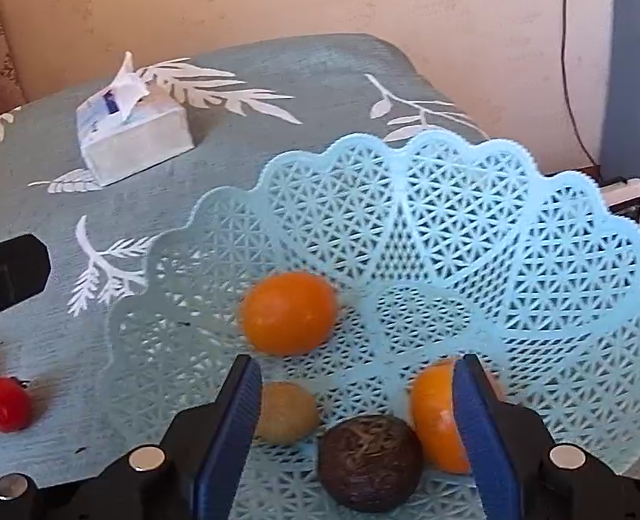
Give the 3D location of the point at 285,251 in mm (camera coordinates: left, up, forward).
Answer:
(18, 4, 247)

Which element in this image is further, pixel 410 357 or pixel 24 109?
pixel 24 109

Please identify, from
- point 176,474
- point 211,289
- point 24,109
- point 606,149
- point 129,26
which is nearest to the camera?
point 176,474

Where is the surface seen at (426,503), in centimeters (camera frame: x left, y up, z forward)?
(-3.6, -8.5, 14.8)

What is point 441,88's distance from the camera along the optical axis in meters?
1.23

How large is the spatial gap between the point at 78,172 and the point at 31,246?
32.1 centimetres

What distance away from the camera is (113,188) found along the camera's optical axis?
0.37m

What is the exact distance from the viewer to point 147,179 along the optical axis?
1.195 feet

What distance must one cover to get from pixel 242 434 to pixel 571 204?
0.17 metres

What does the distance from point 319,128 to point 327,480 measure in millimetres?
304

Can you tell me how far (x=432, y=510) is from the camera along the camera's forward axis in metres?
0.14

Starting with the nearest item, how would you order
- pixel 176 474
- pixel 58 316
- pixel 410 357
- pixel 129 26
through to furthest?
pixel 176 474 < pixel 410 357 < pixel 58 316 < pixel 129 26

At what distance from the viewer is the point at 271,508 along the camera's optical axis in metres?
0.15

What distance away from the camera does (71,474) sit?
0.601ft

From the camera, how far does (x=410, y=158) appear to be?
0.790 feet

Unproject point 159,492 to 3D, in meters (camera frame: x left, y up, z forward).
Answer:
(0.028, -0.040, 0.072)

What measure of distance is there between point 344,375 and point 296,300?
39 millimetres

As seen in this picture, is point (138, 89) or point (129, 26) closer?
point (138, 89)

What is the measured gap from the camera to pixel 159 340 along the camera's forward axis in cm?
19.4

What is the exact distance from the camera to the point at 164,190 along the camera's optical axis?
0.35 m

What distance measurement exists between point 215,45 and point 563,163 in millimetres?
1150

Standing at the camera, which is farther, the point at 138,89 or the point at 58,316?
the point at 138,89

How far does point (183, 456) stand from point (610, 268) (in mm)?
166
